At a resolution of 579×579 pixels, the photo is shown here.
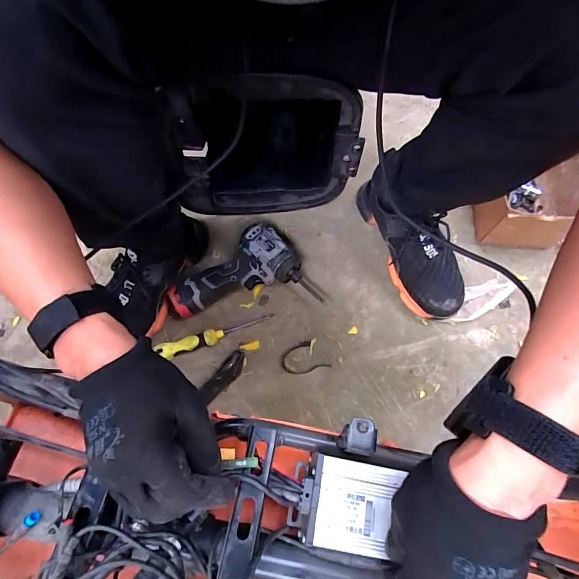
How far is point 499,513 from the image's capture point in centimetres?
19.5

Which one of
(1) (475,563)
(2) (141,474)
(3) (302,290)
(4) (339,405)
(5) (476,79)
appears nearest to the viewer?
(1) (475,563)

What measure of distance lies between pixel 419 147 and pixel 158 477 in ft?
1.385

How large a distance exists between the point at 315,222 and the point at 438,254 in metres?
0.221

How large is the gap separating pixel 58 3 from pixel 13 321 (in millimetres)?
563

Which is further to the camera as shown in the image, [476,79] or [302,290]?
[302,290]

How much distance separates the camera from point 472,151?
33.2 cm

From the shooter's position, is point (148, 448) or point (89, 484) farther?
point (89, 484)

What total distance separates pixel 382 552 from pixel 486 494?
127 millimetres

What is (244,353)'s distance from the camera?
0.572 meters

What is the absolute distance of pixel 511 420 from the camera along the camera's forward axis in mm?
190

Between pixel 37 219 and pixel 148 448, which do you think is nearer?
pixel 148 448

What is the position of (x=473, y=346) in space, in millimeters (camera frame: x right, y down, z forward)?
(291, 92, 566)

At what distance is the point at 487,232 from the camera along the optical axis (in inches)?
23.82

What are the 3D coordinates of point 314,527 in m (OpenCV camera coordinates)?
(0.020, 0.187, 0.276)

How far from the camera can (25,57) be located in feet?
0.666

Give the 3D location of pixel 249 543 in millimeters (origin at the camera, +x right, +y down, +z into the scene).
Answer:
(-30, 198, 273)

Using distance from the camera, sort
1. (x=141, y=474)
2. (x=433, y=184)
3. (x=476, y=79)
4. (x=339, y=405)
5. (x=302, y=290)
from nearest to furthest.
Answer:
(x=141, y=474), (x=476, y=79), (x=433, y=184), (x=339, y=405), (x=302, y=290)

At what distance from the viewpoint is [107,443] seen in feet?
0.764

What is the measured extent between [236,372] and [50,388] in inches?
10.44

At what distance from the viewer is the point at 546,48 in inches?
8.12

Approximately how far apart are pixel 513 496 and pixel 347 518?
140 mm

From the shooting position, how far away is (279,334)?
22.98 inches
